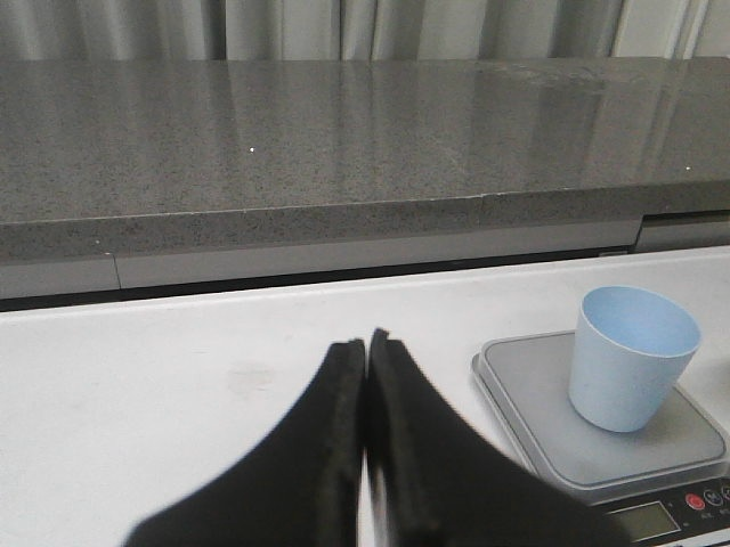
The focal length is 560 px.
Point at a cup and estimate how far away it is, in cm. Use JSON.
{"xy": [627, 378], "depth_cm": 36.0}
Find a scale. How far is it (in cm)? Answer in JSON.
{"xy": [659, 478], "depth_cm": 36.9}
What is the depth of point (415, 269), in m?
0.630
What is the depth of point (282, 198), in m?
0.557
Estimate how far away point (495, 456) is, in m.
0.074
